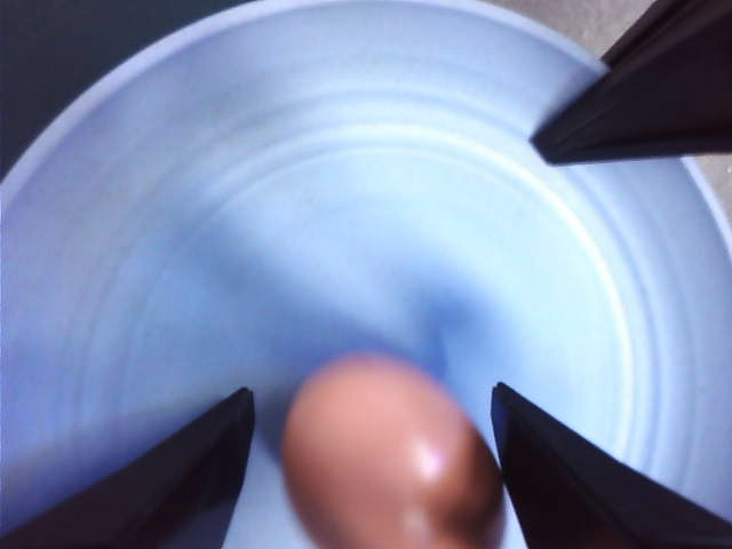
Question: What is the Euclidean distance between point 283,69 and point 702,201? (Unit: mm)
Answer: ~121 mm

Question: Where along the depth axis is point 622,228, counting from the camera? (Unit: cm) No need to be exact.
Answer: ~16 cm

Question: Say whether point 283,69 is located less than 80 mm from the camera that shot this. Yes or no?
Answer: no

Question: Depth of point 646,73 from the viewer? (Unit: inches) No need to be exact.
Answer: ~5 in

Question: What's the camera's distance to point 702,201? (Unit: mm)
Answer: ~148 mm

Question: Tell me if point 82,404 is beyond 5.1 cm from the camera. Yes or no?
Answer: yes

